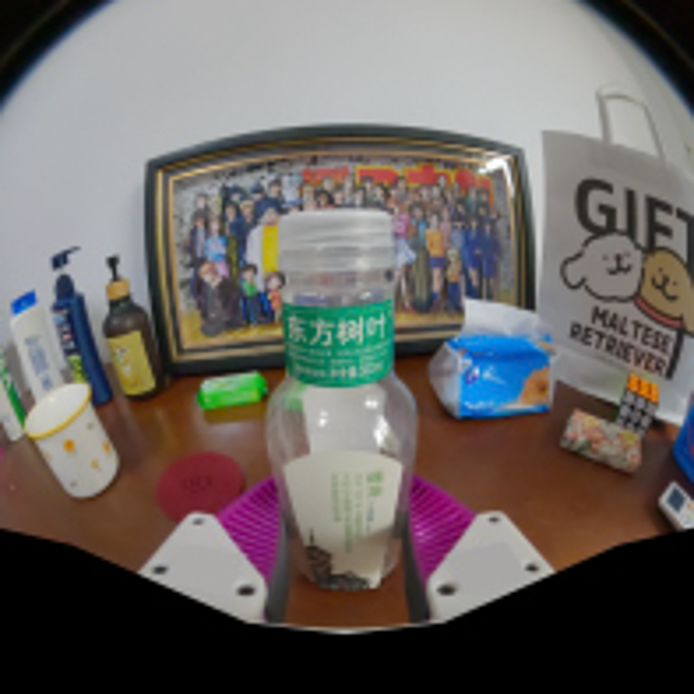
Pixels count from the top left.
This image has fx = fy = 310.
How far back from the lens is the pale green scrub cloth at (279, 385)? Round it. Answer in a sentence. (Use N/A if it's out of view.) N/A
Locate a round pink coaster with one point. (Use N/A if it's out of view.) (199, 484)
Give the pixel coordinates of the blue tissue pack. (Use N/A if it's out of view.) (494, 371)
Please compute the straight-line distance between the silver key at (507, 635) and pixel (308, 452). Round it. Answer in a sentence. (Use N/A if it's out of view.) N/A
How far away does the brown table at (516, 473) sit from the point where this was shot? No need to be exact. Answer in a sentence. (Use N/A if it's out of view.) In this image, the depth of the brown table at (516, 473) is roughly 227 mm.
